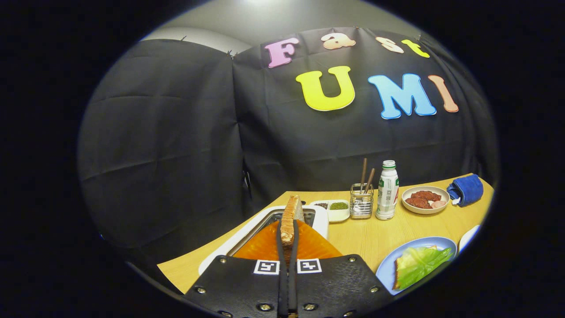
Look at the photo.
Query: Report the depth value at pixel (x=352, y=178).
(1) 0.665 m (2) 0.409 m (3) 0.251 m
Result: (1)
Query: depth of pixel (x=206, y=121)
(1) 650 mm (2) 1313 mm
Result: (1)
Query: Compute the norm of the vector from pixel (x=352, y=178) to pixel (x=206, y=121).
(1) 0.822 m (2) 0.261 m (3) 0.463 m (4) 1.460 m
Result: (1)
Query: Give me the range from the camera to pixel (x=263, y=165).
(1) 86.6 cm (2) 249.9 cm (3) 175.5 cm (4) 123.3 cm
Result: (1)
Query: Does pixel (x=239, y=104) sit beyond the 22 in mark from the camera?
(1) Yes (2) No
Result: (1)
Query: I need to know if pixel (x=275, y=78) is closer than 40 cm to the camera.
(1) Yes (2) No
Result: (2)
